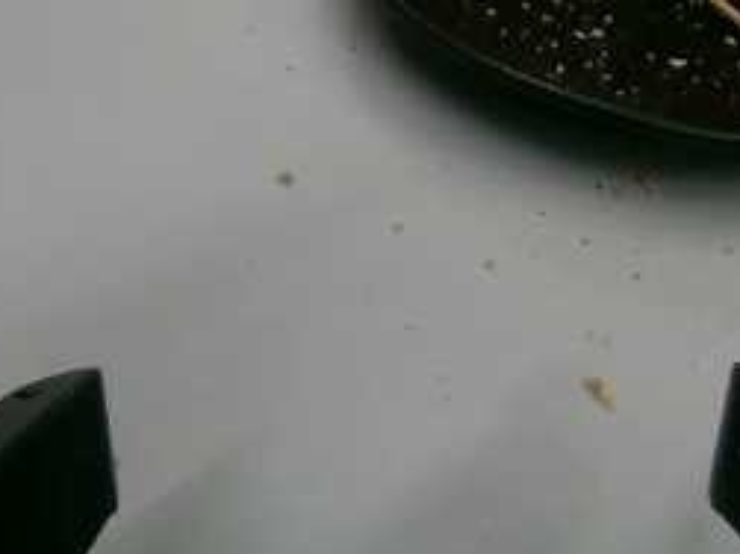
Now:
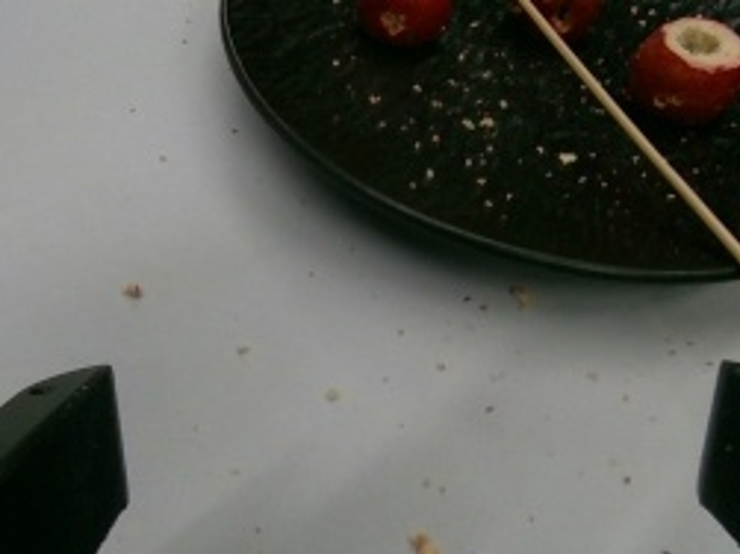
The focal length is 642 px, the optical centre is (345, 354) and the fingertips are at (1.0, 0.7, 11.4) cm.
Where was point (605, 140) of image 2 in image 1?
[709, 50]
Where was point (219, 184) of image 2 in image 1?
[348, 89]
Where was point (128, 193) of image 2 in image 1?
[262, 97]
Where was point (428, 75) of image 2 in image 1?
out of view
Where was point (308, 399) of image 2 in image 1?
[467, 269]
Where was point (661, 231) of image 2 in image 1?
out of view
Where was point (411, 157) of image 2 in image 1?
[537, 57]
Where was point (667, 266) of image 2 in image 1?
out of view
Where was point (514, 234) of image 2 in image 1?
[653, 113]
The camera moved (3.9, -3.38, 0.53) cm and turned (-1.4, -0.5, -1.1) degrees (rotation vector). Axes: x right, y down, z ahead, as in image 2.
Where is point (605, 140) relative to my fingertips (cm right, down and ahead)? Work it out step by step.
In image 1: (709, 50)
Lens distortion: small
Without the rotation = (709, 50) rotated by (1.4, 0.5, 1.1) degrees = (727, 36)
Parallax in x = 727 - 605 = 122 px
Pixels from centre = 727 - 345 = 382 px
Depth = (focal length * move right - pixels from centre * move ahead) / parallax = (642 * 3.9 - 382 * 0.53) / 122 = (2503.8 - 202.46) / 122 = 2301.34 / 122 = 18.9 cm
Right of the camera = (x - centre x) * depth / focal length = (605 - 345) * 18.9 / 642 = 7.7 cm
Down from the camera = (y - centre y) * depth / focal length = (140 - 354) * 18.9 / 642 = -6.3 cm
From the fingertips = (right, down, depth) - fingertips = (7.7, -6.3, 18.9) - (1.0, 0.7, 11.4) = (6.7, -7.0, 7.5) cm
Between the fingers? no
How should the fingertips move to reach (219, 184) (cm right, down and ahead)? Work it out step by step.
In image 1: (348, 89)
Lens distortion: small
Without the rotation = (348, 89) rotated by (1.4, 0.5, 1.1) degrees = (359, 71)
Parallax in x = 359 - 219 = 140 px
Pixels from centre = 359 - 345 = 14 px
Depth = (focal length * move right - pixels from centre * move ahead) / parallax = (642 * 3.9 - 14 * 0.53) / 140 = (2503.8 - 7.42) / 140 = 2496.38 / 140 = 17.8 cm
Right of the camera = (x - centre x) * depth / focal length = (219 - 345) * 17.8 / 642 = -3.5 cm
Down from the camera = (y - centre y) * depth / focal length = (184 - 354) * 17.8 / 642 = -4.7 cm
From the fingertips = (right, down, depth) - fingertips = (-3.5, -4.7, 17.8) - (1.0, 0.7, 11.4) = (-4.5, -5.4, 6.4) cm
Between the fingers? no
